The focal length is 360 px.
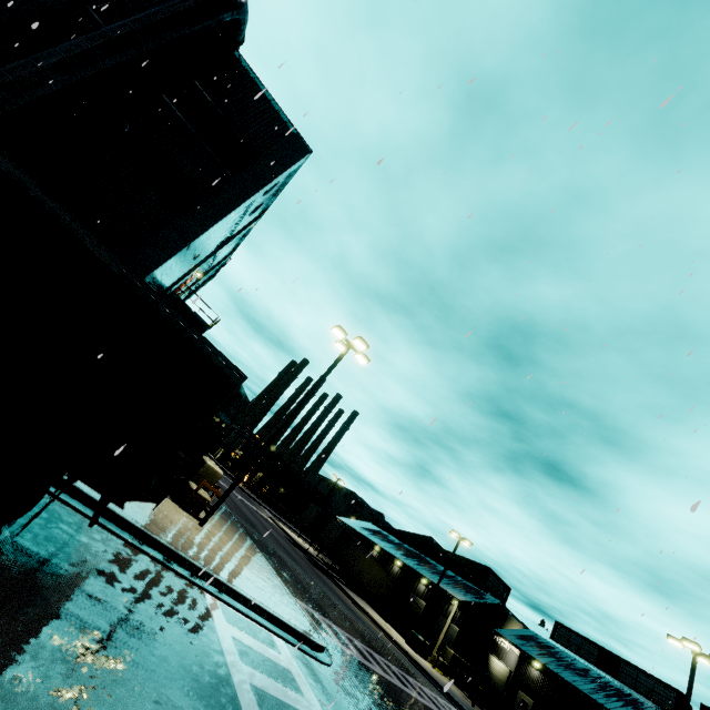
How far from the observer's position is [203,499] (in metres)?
14.0

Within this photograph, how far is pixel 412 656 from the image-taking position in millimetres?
24578

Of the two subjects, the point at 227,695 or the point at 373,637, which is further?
the point at 373,637

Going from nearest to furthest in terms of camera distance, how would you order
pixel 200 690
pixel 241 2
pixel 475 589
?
pixel 200 690 → pixel 241 2 → pixel 475 589

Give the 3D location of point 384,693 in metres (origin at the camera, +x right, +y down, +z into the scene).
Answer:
(1.03, 11.84, 12.41)

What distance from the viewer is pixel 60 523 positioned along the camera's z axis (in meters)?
6.73

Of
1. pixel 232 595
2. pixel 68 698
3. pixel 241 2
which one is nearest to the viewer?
pixel 68 698

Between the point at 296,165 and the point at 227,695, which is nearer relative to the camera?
the point at 227,695

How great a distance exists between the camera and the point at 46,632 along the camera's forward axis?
420 centimetres

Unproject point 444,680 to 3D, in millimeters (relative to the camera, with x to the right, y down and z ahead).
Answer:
(6474, 23603, 25734)

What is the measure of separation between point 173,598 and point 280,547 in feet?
76.9

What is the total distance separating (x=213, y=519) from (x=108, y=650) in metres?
12.8

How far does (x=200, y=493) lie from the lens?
14.2 m

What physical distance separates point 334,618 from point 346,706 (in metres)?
10.4

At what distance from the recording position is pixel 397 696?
1346cm

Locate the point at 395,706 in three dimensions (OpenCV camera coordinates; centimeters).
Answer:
(137, 1192, 1205)

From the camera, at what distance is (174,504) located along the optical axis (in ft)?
44.5

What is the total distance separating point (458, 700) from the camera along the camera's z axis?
21953mm

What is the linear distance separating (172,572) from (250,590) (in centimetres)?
310

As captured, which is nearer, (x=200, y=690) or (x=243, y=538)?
(x=200, y=690)

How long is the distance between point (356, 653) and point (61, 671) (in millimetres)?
14441

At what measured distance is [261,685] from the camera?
6.77 meters

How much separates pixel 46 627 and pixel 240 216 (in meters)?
19.0
